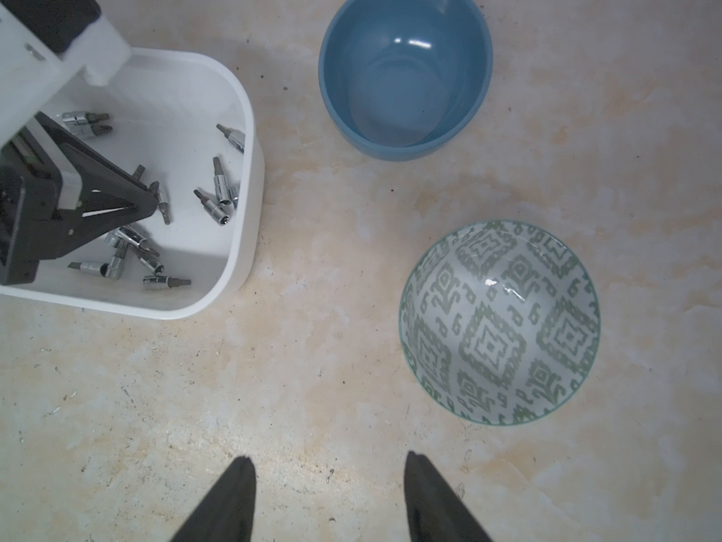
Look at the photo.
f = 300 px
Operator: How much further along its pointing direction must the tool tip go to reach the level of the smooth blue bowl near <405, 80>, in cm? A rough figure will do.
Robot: 22 cm
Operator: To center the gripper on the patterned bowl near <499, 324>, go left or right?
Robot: right
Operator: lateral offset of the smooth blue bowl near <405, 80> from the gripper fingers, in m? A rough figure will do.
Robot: 0.06 m right
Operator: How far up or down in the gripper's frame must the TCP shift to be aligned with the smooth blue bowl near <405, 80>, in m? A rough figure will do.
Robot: 0.12 m up
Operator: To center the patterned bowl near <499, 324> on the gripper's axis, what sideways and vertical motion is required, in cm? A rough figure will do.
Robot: 12 cm right, 4 cm down
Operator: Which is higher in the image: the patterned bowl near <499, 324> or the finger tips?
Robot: the patterned bowl near <499, 324>
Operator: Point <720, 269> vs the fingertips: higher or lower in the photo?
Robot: higher
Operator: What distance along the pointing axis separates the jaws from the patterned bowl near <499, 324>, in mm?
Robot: 128 mm
